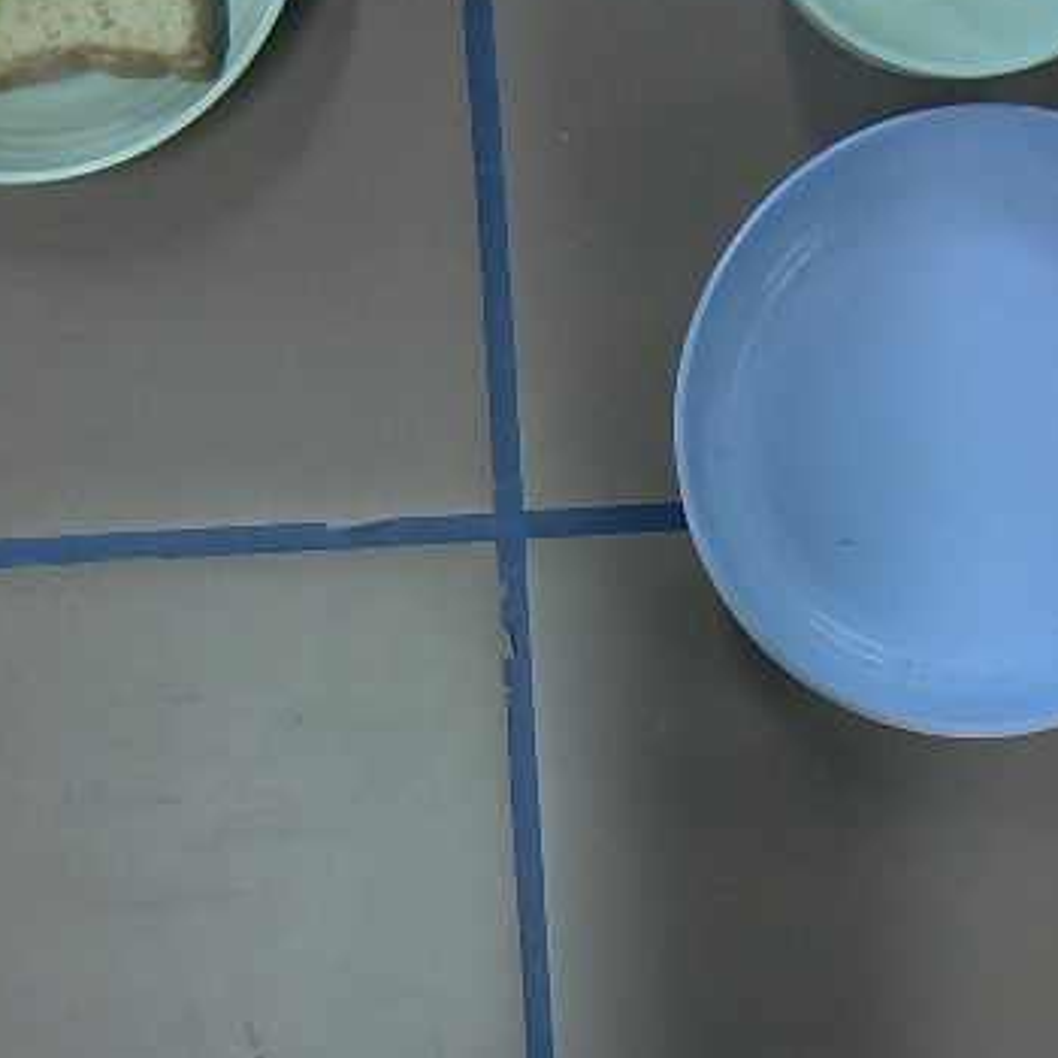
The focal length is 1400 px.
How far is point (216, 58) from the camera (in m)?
0.457
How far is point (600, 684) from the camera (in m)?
0.503
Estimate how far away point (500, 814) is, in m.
0.508
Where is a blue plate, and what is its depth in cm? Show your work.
Pixel: (986, 400)
Edge pixels: (982, 107), (982, 733)
Size in pixels = 733 - 107 = 626 px
Real size ≈ 20.6 cm
Distance = focal length × real size / size in pixels = 1400 × 20.6 / 626 = 46.1 cm
